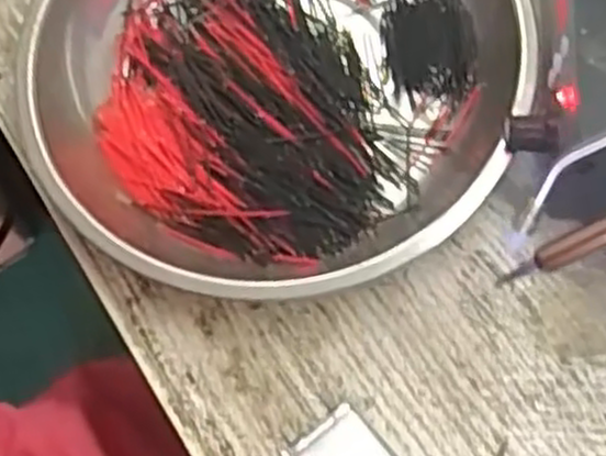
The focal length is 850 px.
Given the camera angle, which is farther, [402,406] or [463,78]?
[463,78]

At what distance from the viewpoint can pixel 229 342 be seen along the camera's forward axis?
31.6 cm

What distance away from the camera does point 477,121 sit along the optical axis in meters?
0.327

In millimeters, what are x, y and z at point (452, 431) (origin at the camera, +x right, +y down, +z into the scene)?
(53, 72, 296)

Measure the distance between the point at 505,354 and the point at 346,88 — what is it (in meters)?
0.122

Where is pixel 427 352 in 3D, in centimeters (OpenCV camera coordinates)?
(4.5, 4.5, 30.7)

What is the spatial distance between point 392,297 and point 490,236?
4.4cm

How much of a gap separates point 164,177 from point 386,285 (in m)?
0.095

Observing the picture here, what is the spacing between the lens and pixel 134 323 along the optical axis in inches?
12.73

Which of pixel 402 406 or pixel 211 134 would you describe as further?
pixel 211 134

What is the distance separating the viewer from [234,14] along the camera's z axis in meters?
0.353

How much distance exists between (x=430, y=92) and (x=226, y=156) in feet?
0.277

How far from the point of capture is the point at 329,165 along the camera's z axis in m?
0.327

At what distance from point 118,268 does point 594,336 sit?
0.179 m

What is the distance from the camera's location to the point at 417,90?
0.337 meters

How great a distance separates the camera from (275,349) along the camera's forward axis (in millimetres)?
313

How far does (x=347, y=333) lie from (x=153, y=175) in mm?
96

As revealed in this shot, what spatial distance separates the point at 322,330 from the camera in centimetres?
31.3

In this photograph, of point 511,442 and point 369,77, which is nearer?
point 511,442

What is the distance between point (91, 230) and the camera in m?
0.302

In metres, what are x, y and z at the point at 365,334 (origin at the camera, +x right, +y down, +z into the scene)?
(0.023, 0.039, 0.311)
